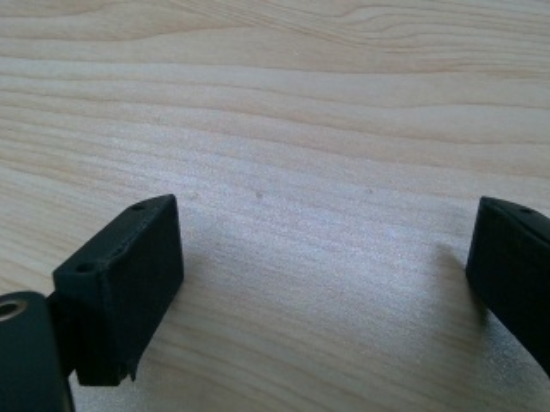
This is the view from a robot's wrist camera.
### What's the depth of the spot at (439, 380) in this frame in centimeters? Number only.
8.8

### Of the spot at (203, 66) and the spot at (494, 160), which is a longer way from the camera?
spot at (203, 66)

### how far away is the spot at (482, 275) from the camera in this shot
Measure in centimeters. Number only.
8.6

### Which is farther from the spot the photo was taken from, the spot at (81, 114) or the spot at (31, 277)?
spot at (81, 114)

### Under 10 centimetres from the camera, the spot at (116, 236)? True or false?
true

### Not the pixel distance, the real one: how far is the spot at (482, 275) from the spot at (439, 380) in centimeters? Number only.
2.7

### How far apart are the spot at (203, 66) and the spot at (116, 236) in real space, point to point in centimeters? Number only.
8.9

